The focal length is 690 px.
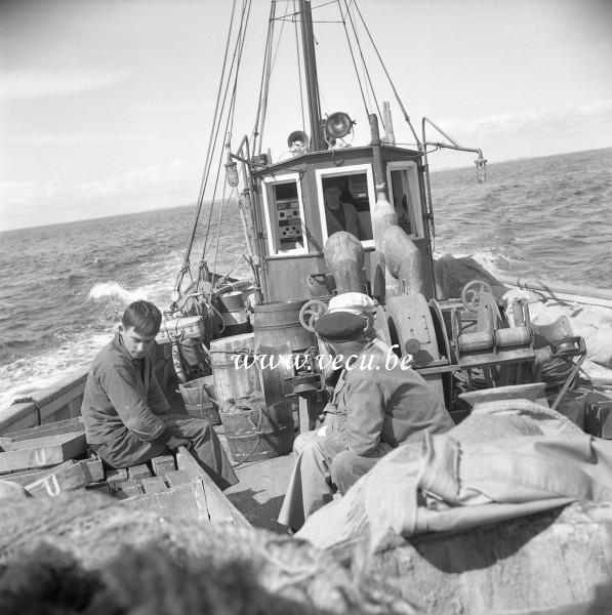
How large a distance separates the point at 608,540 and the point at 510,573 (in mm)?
327

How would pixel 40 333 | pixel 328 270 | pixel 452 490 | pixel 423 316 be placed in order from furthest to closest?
pixel 40 333, pixel 328 270, pixel 423 316, pixel 452 490

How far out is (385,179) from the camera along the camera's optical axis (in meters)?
9.63

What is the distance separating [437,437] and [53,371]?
15.2 meters

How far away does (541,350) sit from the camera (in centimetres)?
587

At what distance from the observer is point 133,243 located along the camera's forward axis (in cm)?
5453

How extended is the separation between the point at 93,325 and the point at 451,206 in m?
31.9

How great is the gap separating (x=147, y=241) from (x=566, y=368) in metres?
50.5

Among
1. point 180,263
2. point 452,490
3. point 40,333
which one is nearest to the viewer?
point 452,490

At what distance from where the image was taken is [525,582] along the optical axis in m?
2.26

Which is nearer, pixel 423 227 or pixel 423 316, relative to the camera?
pixel 423 316

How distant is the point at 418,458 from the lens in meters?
2.56

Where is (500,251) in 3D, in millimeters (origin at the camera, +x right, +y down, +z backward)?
(7249, -2079, -25703)

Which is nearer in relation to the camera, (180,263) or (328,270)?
(328,270)

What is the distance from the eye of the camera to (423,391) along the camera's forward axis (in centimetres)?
364

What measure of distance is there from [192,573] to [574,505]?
4.59ft

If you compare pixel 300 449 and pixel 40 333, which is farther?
pixel 40 333

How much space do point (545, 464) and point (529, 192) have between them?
2072 inches

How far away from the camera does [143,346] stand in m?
4.30

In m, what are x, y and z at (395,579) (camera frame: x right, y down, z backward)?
(0.28, 0.86, -2.17)

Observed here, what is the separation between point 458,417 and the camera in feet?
17.4

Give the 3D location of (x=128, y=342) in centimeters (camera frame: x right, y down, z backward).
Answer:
(-111, 22, -432)

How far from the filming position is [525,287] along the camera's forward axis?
512 inches
